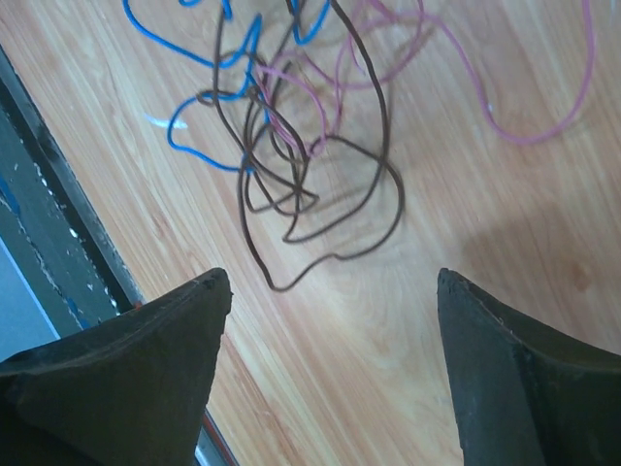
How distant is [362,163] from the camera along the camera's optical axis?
6.43 inches

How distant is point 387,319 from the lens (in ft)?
0.600

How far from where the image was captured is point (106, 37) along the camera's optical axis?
22.6cm

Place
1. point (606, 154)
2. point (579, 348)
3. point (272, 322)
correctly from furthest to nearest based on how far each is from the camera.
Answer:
point (272, 322) > point (606, 154) > point (579, 348)

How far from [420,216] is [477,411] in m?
0.078

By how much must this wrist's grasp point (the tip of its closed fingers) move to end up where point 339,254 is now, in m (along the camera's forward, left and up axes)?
(0.037, -0.006, 0.007)

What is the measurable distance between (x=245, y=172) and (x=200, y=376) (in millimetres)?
105

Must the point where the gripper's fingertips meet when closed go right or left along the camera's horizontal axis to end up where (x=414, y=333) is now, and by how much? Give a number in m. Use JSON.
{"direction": "right", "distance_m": 0.038}

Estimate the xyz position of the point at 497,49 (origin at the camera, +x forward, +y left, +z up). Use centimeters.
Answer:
(12.2, -5.7, 5.6)

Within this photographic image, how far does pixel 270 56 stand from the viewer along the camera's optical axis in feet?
0.561

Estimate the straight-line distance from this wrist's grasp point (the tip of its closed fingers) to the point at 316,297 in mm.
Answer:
55

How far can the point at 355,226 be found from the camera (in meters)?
0.176

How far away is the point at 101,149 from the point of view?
0.264 meters

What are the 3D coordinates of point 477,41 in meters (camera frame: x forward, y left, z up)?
(0.125, -0.052, 0.060)

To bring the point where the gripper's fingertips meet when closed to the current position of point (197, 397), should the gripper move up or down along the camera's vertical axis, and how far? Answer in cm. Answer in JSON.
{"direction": "down", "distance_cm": 2.9}

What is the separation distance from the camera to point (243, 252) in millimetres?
223

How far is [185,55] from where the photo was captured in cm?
19.8

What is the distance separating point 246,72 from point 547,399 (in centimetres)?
16.5

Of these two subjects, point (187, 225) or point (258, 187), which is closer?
point (258, 187)

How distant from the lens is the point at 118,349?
83 millimetres

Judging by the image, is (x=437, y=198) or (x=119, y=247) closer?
(x=437, y=198)

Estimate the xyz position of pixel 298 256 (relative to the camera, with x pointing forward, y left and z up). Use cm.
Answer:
(20.1, 0.5, -1.1)

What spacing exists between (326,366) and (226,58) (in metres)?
0.155

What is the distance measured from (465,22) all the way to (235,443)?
0.962 ft

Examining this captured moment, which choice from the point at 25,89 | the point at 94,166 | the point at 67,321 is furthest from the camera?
the point at 67,321

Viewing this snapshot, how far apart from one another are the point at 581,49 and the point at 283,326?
178 mm

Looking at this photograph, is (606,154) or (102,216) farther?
(102,216)
